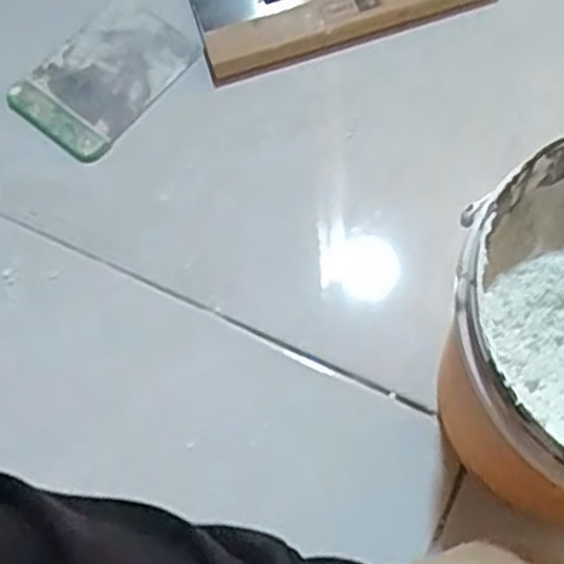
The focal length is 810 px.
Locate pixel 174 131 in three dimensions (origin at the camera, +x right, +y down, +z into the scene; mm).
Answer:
(-68, -96, 514)

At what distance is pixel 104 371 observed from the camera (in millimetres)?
473

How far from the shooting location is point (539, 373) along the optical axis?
0.338 m

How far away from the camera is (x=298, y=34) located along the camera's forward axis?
52.1 centimetres

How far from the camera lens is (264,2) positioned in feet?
1.774

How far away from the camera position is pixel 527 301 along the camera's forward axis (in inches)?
13.66

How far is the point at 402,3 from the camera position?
0.518 meters

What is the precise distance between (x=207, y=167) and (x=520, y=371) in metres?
0.255

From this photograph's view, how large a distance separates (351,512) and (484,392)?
0.545 ft

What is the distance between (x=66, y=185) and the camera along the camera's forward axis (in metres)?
0.513

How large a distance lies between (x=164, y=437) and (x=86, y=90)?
0.778ft

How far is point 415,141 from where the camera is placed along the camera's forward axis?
509mm

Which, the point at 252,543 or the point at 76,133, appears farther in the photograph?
the point at 76,133

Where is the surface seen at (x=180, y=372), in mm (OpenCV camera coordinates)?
(-58, 51, 468)

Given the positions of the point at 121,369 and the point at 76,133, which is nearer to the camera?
the point at 121,369

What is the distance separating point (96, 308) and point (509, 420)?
27.7 cm

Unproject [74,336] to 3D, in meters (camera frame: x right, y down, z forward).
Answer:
(-0.121, 0.032, 0.481)

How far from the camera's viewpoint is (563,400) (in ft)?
1.121

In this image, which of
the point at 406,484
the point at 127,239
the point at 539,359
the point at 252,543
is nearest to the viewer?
the point at 252,543

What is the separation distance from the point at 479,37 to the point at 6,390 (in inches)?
14.34

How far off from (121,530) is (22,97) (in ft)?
1.136

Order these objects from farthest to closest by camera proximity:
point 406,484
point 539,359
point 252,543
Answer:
1. point 406,484
2. point 539,359
3. point 252,543

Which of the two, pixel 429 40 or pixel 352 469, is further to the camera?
pixel 429 40
